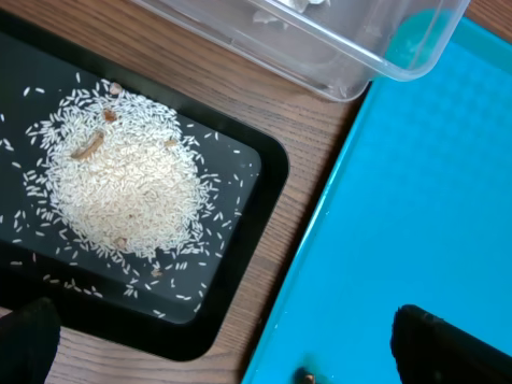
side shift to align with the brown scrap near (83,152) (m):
left: 0.111
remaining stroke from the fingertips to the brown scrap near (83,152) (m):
0.185
